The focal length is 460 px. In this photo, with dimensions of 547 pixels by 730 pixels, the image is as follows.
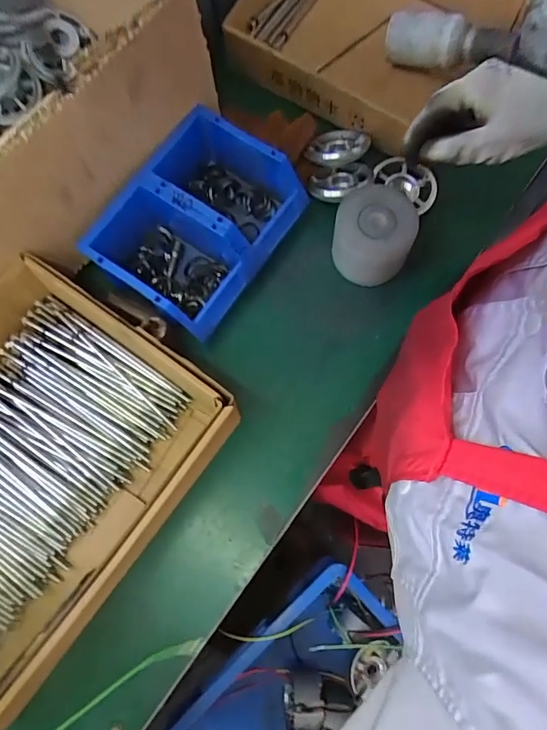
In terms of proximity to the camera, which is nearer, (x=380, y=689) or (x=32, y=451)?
(x=380, y=689)

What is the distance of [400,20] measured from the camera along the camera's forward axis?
1.912 ft

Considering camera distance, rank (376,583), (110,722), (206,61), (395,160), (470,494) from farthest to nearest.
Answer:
1. (376,583)
2. (395,160)
3. (206,61)
4. (110,722)
5. (470,494)

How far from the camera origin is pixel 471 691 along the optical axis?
0.189 metres

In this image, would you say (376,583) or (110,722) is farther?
(376,583)

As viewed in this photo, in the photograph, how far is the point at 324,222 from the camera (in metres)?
0.573

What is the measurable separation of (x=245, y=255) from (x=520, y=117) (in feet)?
0.916

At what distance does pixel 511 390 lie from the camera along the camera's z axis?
25.3cm

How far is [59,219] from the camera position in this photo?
488mm

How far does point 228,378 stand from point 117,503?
176mm

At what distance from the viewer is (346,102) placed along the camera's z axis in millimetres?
569

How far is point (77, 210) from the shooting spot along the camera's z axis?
19.55 inches

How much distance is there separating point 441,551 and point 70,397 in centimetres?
39.8

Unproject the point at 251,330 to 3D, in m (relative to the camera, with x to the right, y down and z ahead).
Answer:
(-0.025, -0.038, 0.557)

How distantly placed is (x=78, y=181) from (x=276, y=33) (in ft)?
1.162

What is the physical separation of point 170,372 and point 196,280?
0.122 meters

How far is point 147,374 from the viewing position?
0.504 m

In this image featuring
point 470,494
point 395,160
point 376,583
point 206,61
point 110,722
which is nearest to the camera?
point 470,494

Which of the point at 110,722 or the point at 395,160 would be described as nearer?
the point at 110,722

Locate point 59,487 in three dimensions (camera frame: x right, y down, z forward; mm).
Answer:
(-216, 126, 469)

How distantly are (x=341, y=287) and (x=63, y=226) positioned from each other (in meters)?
0.308

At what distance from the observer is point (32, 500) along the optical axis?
0.464 m

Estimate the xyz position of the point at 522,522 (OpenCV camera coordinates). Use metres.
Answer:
(0.121, 0.076, 0.211)
